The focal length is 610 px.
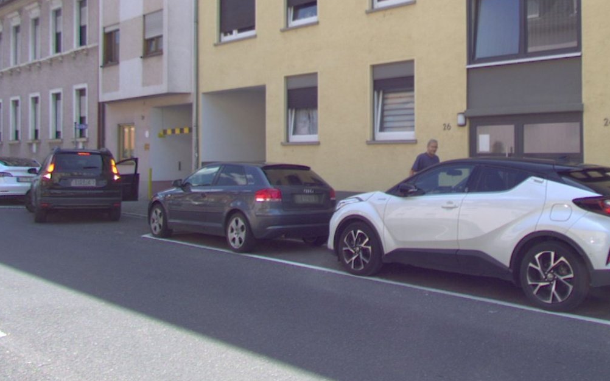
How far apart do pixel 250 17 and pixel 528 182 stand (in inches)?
452

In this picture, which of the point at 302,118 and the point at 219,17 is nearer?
the point at 302,118

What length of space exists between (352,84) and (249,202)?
192 inches

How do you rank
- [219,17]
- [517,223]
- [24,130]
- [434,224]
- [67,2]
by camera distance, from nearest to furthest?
1. [517,223]
2. [434,224]
3. [219,17]
4. [67,2]
5. [24,130]

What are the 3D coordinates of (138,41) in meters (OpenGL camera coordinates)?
(-5.12, 4.52, -19.39)

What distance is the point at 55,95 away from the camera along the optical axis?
2582cm

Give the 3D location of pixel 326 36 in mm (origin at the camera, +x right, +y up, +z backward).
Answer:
(510, 3433, -13780)

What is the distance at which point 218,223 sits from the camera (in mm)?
10149

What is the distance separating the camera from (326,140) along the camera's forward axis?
13905mm

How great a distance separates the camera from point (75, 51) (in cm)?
2392

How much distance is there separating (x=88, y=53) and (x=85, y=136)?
3.04 metres

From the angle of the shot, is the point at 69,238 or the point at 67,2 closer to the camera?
the point at 69,238

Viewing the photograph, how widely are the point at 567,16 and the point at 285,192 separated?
9.47m

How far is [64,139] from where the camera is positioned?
25.2m

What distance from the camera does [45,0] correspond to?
86.9ft

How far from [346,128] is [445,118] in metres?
2.70

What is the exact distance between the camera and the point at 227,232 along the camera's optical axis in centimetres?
983

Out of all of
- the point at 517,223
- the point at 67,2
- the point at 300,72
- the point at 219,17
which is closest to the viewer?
the point at 517,223

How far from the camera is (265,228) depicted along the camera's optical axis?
9.34 m

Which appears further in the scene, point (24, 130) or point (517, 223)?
point (24, 130)

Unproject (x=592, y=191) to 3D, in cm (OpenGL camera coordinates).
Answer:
(283, -2, -570)

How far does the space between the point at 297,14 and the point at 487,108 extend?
6.91m

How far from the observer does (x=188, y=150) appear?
68.9 feet
